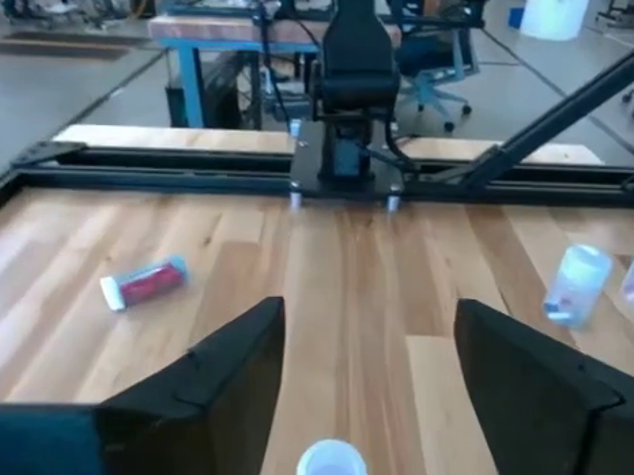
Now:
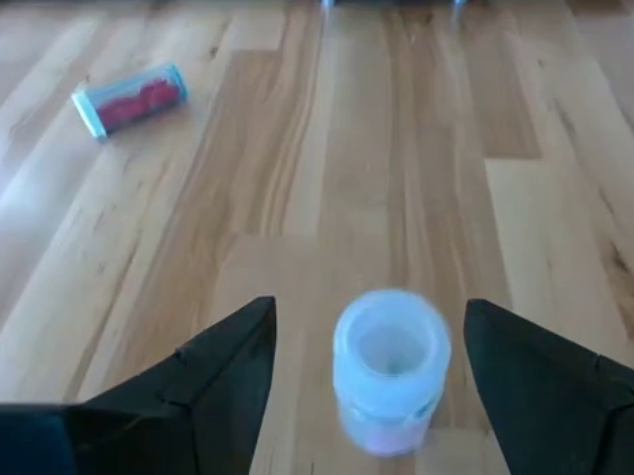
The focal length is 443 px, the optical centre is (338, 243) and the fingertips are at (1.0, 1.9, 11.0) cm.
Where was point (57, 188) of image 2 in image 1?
[82, 352]
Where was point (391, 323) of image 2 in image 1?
[332, 462]
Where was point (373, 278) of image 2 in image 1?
[325, 430]
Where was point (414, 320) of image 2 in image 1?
[346, 461]
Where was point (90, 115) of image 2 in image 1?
[114, 294]
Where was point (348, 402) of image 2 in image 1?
out of view
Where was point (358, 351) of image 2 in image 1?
out of view
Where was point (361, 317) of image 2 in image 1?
[314, 456]
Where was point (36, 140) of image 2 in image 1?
[64, 311]
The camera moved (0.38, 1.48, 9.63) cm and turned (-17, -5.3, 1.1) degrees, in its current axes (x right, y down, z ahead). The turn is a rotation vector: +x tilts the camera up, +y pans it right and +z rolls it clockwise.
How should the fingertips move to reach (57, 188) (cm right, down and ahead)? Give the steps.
In image 1: (82, 352)
Lens distortion: small
Corrected for the turn = (82, 352) rotated by (17, 5.3, -1.1) degrees = (141, 221)
Parallax in x = 141 − 57 = 84 px
Pixels from centre = 141 − 338 = -197 px
Depth = (focal length × move right − pixels from centre × move ahead) / parallax = (443 × 0.38 − (-197) × 9.63) / 84 = (168.34 − (-1897.11)) / 84 = 2065.45 / 84 = 24.6 cm
Right of the camera ≈ -15.8 cm
Down from the camera ≈ -3.1 cm
From the fingertips = (right, down, depth) − fingertips = (-15.8, -3.1, 24.6) − (1.0, 1.9, 11.0) = (-16.8, -5.0, 13.6) cm
Would the fingertips close on that exact spot? no
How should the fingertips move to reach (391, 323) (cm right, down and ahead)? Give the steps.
In image 1: (332, 462)
Lens distortion: small
Corrected for the turn = (332, 462) rotated by (17, 5.3, -1.1) degrees = (375, 316)
Parallax in x = 375 − 391 = -16 px
Pixels from centre = 375 − 338 = 37 px
Depth = (focal length × move right − pixels from centre × move ahead) / parallax = (443 × 0.38 − 37 × 9.63) / (-16) = (168.34 − 356.31) / (-16) = -187.97 / (-16) = 11.7 cm
Right of the camera = (x − centre x) × depth / focal length = (391 − 338) × 11.7 / 443 = 1.4 cm
Down from the camera = (y − centre y) × depth / focal length = (323 − 243) × 11.7 / 443 = 2.1 cm
From the fingertips = (right, down, depth) − fingertips = (1.4, 2.1, 11.7) − (1.0, 1.9, 11.0) = (0.4, 0.2, 0.7) cm
Would the fingertips close on that exact spot? maybe
